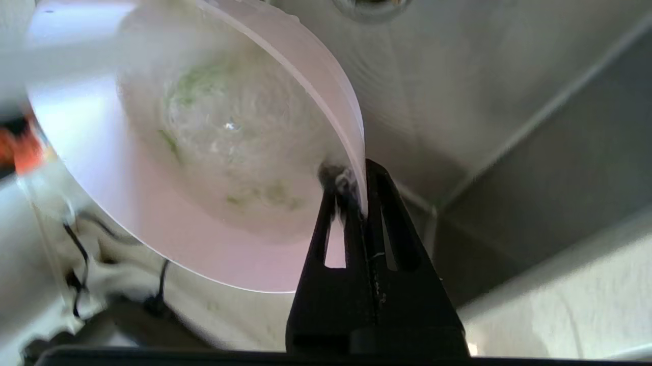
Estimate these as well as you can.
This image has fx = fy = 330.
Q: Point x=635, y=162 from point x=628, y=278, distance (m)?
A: ~0.087 m
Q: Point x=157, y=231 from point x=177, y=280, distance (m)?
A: ~0.403 m
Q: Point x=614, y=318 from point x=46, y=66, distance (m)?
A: ~0.377 m
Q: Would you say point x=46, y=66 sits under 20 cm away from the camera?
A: yes
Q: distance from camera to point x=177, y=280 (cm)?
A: ~50.6 cm
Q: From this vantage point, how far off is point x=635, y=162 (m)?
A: ~0.244 m
